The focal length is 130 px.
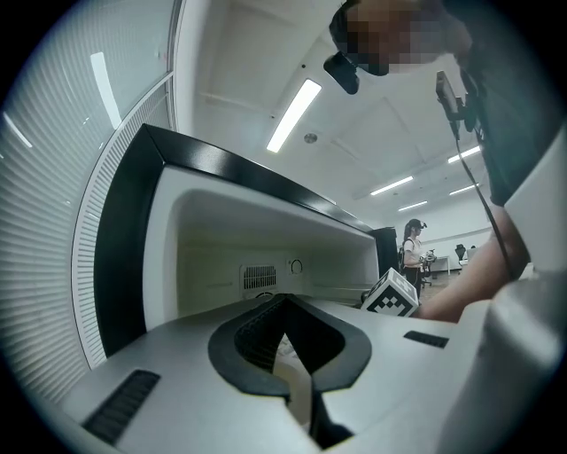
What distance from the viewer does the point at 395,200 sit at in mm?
3988

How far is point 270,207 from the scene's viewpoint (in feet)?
0.29

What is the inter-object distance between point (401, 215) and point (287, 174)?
16.843 feet

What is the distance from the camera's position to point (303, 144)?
2.57 meters

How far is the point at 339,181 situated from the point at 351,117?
192.9cm

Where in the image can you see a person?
(414, 253)

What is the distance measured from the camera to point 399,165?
279.3 cm

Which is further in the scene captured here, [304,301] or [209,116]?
[209,116]

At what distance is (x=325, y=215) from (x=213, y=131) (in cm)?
304.5

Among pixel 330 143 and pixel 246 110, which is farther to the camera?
pixel 330 143

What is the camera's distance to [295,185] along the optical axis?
10.7 centimetres

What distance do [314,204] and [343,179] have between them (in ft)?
13.44

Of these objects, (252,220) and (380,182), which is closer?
(252,220)

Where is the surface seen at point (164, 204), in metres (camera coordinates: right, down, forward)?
(-0.052, -0.011, 0.046)

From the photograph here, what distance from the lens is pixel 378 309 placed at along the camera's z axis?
157 millimetres

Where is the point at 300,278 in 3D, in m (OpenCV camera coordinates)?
(0.051, 0.150, 0.389)

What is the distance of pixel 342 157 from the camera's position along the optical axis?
2854 mm

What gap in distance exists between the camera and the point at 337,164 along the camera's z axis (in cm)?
308.2
